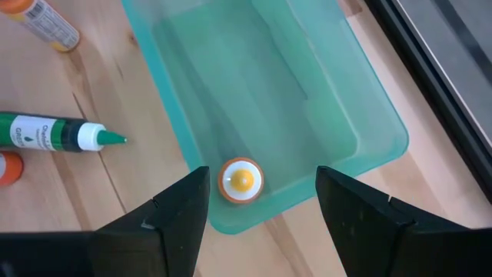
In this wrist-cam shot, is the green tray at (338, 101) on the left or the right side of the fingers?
Right
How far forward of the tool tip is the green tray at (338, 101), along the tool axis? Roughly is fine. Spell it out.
Nineteen centimetres
